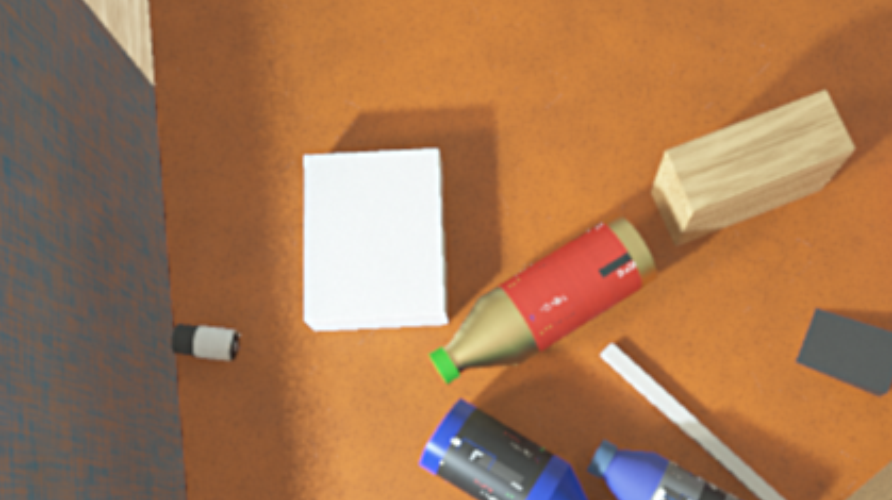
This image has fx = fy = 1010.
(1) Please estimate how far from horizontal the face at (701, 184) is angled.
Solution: 0 degrees
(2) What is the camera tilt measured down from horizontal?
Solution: 73 degrees
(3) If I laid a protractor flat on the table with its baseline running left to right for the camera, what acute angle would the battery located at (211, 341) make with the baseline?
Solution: 9 degrees
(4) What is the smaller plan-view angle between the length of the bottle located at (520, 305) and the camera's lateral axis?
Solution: 31 degrees
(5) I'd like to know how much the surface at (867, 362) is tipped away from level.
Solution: 15 degrees
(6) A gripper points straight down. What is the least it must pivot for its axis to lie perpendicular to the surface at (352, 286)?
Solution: 0 degrees
